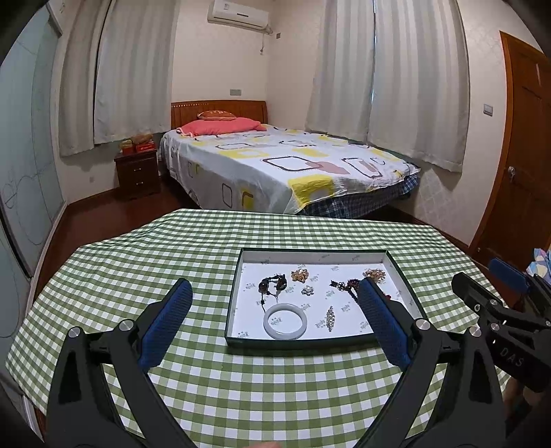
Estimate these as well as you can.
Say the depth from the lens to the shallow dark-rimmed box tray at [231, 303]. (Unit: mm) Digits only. 309
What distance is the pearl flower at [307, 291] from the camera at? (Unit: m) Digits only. 0.370
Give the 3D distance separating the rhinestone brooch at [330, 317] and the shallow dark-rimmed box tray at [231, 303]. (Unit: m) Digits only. 0.163
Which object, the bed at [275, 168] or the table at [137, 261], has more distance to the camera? bed
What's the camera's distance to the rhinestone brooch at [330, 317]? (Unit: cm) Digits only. 32.0
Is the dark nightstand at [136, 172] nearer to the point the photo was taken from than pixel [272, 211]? No
